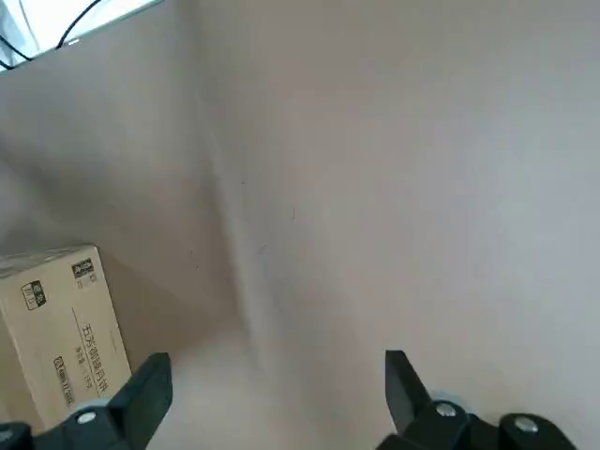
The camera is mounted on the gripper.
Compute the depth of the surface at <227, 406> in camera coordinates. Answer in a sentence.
In this image, the depth of the surface at <227, 406> is roughly 26.3 inches.
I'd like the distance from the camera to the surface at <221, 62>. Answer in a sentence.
The camera sees the surface at <221, 62> at a depth of 22.2 inches.
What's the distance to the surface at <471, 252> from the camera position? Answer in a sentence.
The camera sees the surface at <471, 252> at a depth of 22.0 inches.
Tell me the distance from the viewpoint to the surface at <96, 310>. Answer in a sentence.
As far as I can tell, the surface at <96, 310> is 23.3 inches from the camera.
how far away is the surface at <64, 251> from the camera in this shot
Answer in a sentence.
In this image, the depth of the surface at <64, 251> is roughly 23.5 inches.
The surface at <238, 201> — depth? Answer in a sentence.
Measured from the camera, the surface at <238, 201> is 23.6 inches away.
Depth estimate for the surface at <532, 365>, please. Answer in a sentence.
The distance between the lens and the surface at <532, 365> is 22.6 inches.
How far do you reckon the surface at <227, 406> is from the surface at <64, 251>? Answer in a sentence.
The real-world distance between the surface at <227, 406> and the surface at <64, 251> is approximately 15.5 inches.
